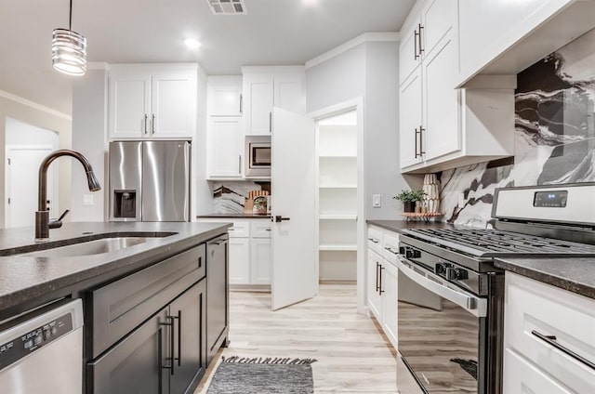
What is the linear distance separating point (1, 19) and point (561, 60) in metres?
4.12

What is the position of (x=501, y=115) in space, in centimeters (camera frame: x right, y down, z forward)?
(113, -45, 185)

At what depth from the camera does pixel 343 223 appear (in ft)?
14.3

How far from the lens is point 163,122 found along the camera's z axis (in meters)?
3.85

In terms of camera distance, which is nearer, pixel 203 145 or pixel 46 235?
pixel 46 235

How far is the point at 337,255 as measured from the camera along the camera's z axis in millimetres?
4281

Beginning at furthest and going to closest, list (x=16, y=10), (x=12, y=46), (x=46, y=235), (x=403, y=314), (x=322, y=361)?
(x=12, y=46), (x=16, y=10), (x=322, y=361), (x=403, y=314), (x=46, y=235)

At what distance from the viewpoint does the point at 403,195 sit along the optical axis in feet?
9.67

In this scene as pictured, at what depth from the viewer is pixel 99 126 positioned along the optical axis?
3.82 metres

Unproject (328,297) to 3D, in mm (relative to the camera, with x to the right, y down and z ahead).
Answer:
(341, 1103, 3641)

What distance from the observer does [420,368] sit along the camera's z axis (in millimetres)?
1500

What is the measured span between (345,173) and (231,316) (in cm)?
227

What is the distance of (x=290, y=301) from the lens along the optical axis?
339cm

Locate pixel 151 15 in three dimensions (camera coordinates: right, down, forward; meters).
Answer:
(-1.26, -1.57, 2.87)

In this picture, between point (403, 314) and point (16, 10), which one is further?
point (16, 10)

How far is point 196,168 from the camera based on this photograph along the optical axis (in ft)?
12.6

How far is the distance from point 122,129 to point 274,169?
77.4 inches

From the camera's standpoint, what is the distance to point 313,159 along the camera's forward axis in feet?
11.9

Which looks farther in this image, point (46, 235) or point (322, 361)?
point (322, 361)

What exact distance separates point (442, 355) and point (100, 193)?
12.5 feet

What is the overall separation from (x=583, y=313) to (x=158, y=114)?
4.03 metres

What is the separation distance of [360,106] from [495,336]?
252 cm

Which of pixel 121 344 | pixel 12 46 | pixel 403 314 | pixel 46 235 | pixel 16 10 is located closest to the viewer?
pixel 121 344
